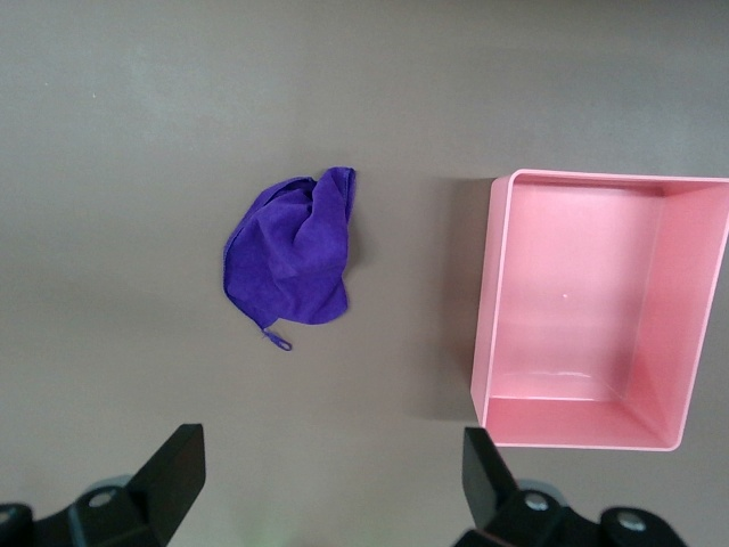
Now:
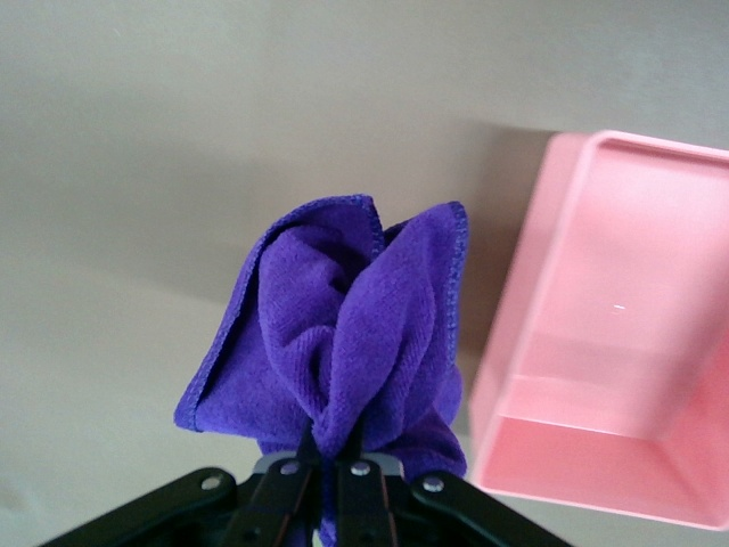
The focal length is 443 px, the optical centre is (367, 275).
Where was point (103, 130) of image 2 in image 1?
[177, 213]
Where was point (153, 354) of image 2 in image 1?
[212, 386]
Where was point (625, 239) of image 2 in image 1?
[556, 245]
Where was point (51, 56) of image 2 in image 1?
[143, 167]
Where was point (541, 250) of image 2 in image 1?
[495, 253]
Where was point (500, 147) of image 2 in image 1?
[458, 192]
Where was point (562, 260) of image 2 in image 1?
[515, 266]
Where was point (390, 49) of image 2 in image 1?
[375, 138]
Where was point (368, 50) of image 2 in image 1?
[361, 140]
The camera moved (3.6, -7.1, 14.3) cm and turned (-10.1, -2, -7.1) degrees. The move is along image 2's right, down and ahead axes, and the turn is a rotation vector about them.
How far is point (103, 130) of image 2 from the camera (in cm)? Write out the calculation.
In image 1: (177, 213)
Lens distortion: small
With the camera's turn undone = (177, 213) rotated by (10.1, 2, 7.1) degrees = (201, 109)
Shift in x = 201 − 103 = 98 px
Pixels from centre = 201 − 367 = -166 px
Depth = (focal length × move right − pixels from centre × move ahead) ÷ shift = (443 × 3.6 − (-166) × 14.3) ÷ 98 = (1594.8 − (-2373.8)) ÷ 98 = 3968.6 ÷ 98 = 40.5 cm
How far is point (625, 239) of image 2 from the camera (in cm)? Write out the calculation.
In image 1: (556, 245)
Lens distortion: small
With the camera's turn undone = (556, 245) rotated by (10.1, 2, 7.1) degrees = (587, 190)
Shift in y = 190 − 239 = -49 px
Pixels from centre = 190 − 275 = -85 px
Depth = (focal length × move down − pixels from centre × move ahead) ÷ shift = (443 × (-7.1) − (-85) × 14.3) ÷ (-49) = (-3145.3 − (-1215.5)) ÷ (-49) = -1929.8 ÷ (-49) = 39.4 cm
